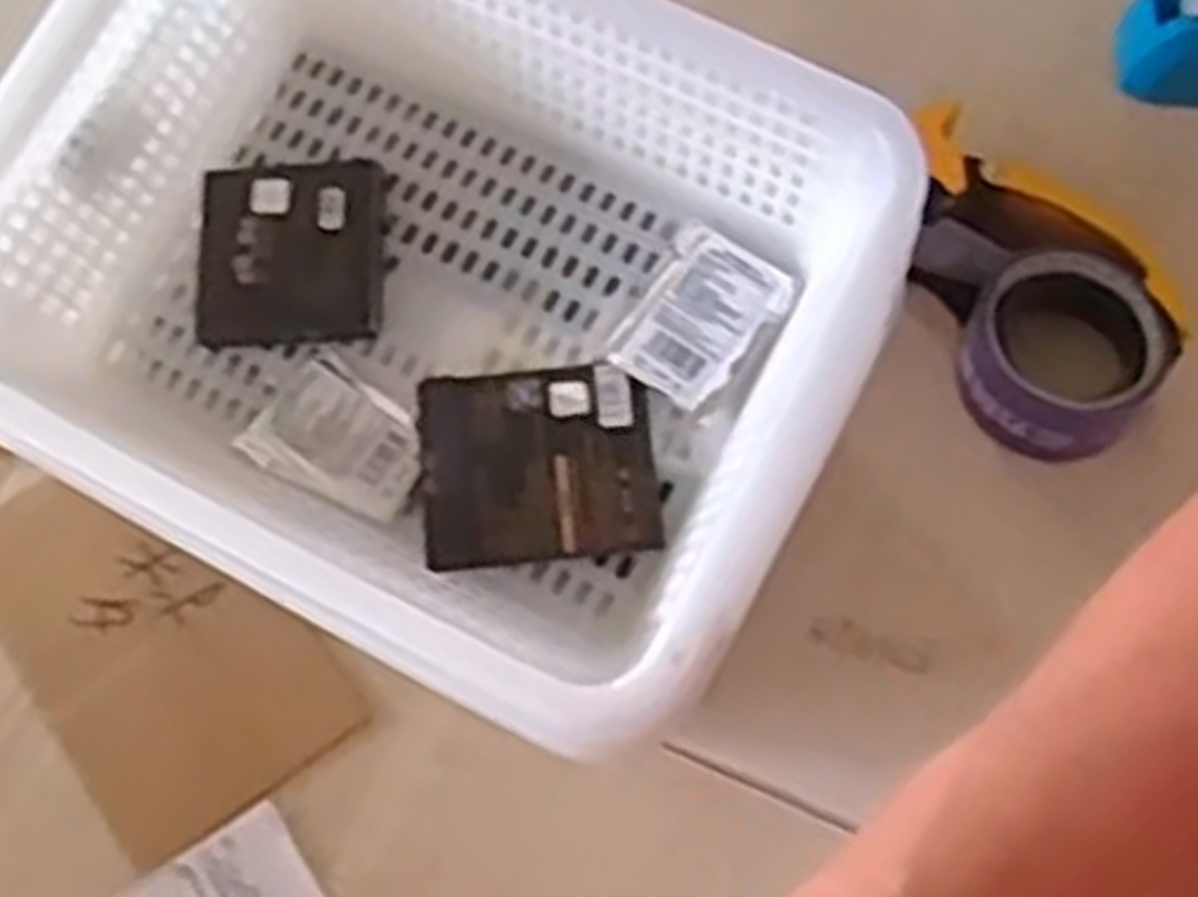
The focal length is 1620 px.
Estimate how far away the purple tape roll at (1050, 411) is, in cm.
77.3
